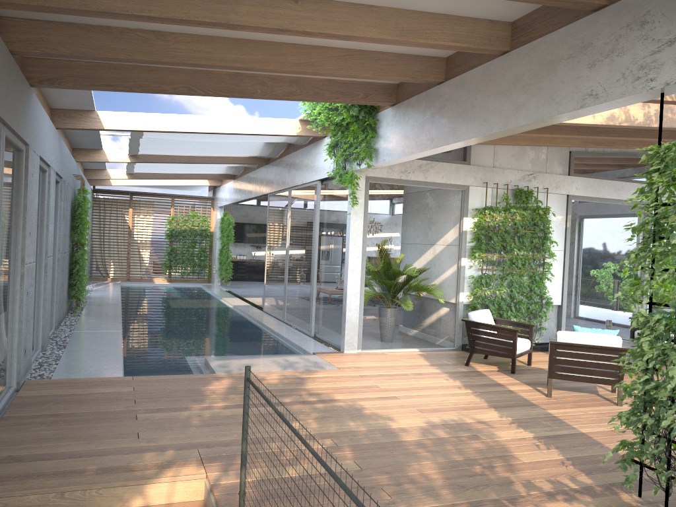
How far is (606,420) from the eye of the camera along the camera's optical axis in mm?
5792

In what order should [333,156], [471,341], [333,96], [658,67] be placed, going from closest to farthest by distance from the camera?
[658,67]
[333,96]
[471,341]
[333,156]

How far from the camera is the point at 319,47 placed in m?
5.80

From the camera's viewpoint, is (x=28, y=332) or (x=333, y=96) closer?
(x=28, y=332)

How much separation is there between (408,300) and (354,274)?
102 cm

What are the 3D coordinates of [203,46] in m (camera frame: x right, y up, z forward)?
(-1.24, 1.91, 5.40)

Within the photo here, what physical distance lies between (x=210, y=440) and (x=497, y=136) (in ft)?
12.2

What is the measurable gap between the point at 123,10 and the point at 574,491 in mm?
4571

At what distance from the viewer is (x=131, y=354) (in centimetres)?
828

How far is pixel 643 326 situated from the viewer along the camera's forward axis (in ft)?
12.4

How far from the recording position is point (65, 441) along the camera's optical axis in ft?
14.8

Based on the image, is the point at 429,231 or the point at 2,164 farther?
the point at 429,231

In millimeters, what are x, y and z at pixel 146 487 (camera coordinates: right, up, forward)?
(-1267, -1547, 3869)

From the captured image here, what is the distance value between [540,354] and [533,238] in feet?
6.15

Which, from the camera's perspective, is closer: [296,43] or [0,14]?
[0,14]

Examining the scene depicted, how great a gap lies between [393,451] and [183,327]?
7242 millimetres

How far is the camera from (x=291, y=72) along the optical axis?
5.77 meters

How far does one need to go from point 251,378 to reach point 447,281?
12.7 ft

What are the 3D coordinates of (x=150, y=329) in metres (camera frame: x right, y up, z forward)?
(-3.39, -1.37, 10.56)

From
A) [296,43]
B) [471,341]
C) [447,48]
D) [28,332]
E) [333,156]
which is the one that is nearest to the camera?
[447,48]

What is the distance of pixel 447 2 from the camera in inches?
187

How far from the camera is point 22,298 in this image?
595cm

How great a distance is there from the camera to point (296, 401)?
5955 millimetres
